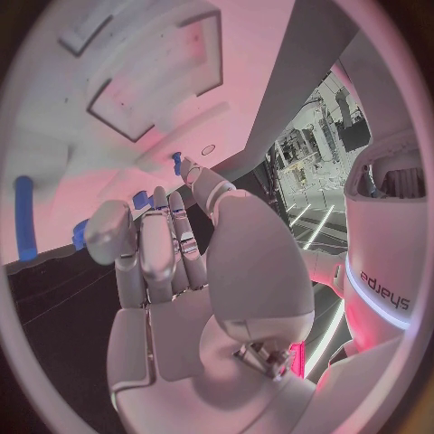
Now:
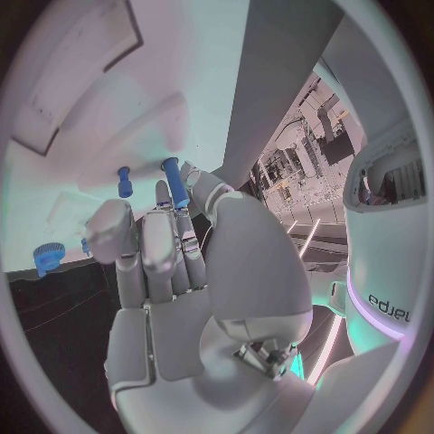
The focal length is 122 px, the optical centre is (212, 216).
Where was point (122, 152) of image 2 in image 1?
[178, 141]
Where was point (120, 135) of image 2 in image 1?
[180, 130]
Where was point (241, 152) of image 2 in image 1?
[261, 138]
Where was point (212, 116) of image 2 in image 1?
[243, 114]
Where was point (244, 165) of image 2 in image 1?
[262, 147]
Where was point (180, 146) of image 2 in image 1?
[217, 136]
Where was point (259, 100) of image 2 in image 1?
[279, 100]
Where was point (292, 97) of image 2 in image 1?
[308, 94]
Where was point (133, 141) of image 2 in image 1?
[187, 134]
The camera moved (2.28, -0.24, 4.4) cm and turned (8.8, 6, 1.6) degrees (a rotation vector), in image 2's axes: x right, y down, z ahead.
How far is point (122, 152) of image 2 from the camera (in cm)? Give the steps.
Same point in image 1: (178, 141)
Lens distortion: too large to triangulate
Depth by eye ≈ 7.9 cm
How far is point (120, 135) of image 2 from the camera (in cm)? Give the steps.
Same point in image 1: (180, 130)
Lens distortion: too large to triangulate
Depth by eye ≈ 6.6 cm
